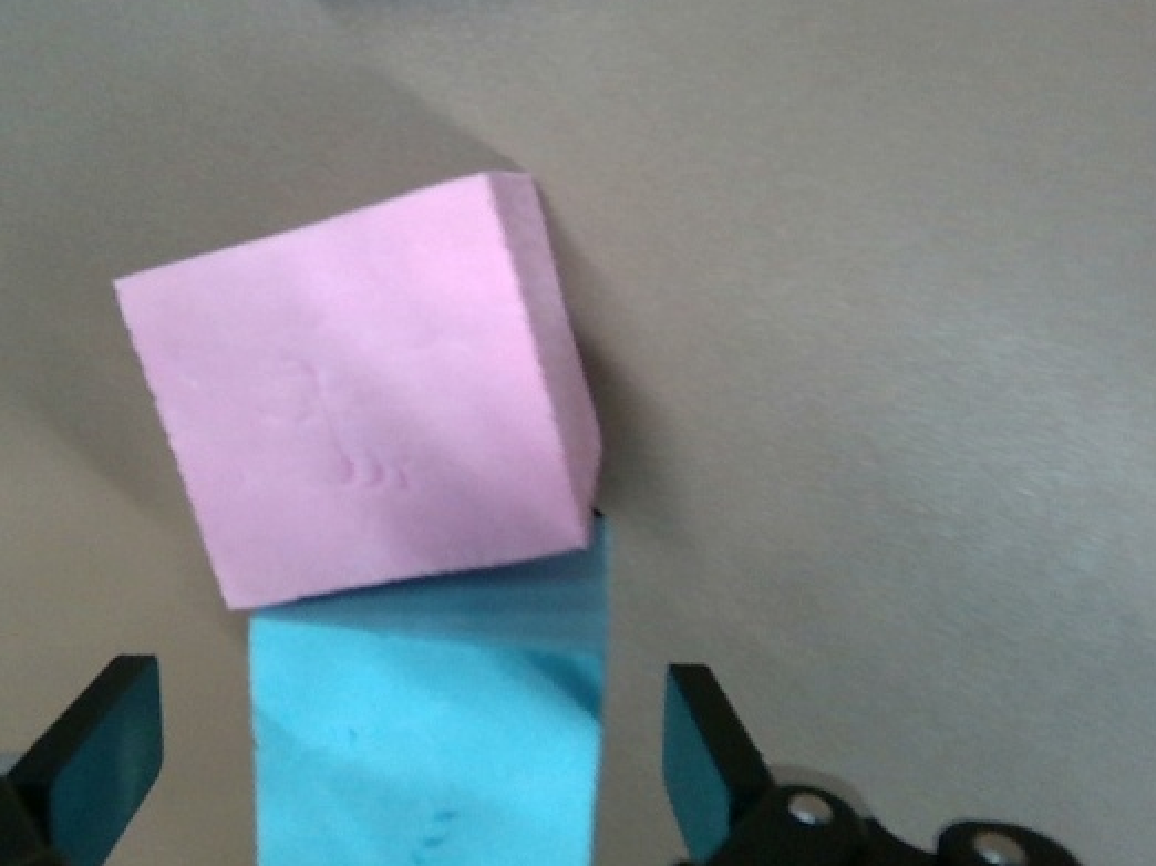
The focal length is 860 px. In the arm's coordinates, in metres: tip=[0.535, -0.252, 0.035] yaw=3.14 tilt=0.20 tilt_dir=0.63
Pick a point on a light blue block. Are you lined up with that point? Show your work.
Light blue block: at (428, 740)
Where the gripper would land: (413, 708)
Gap right in the image ≈ 0.007 m
Gap up in the image ≈ 0.005 m (measured parallel to the ground, though from here the point appears below the landing spot)
Image right, in the arm's axes = (cos(yaw), sin(yaw)) = (cos(3.14), sin(3.14)) = (-1.000, 0.002)
Image up, in the arm's axes = (-sin(yaw), cos(yaw)) = (-0.002, -1.000)
Move = gap right · image right + gap up · image up = 0.007 · (-1.000, 0.002) + 0.005 · (-0.002, -1.000) = (-0.007, -0.005) m
New position = tip + move = (0.535, -0.252) + (-0.007, -0.005) = (0.528, -0.257) m
Distance to move = √((-0.007)² + (-0.005)²) = 0.009 m
Lined up (within 0.02 m)? 0.009 < 0.02, so yes
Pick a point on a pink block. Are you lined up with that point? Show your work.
Pink block: at (362, 386)
Where the gripper would land: (413, 708)
Gap right in the image ≈ -0.001 m
Gap up in the image ≈ 0.068 m
Image right, in the arm's axes = (cos(yaw), sin(yaw)) = (cos(3.14), sin(3.14)) = (-1.000, 0.002)
Image up, in the arm's axes = (-sin(yaw), cos(yaw)) = (-0.002, -1.000)
Move = gap right · image right + gap up · image up = -0.001 · (-1.000, 0.002) + 0.068 · (-0.002, -1.000) = (0.001, -0.068) m
New position = tip + move = (0.535, -0.252) + (0.001, -0.068) = (0.536, -0.320) m
Distance to move = √(0.001² + (-0.068)²) = 0.068 m
Lined up (within 0.02 m)? 0.068 ≥ 0.02, so no
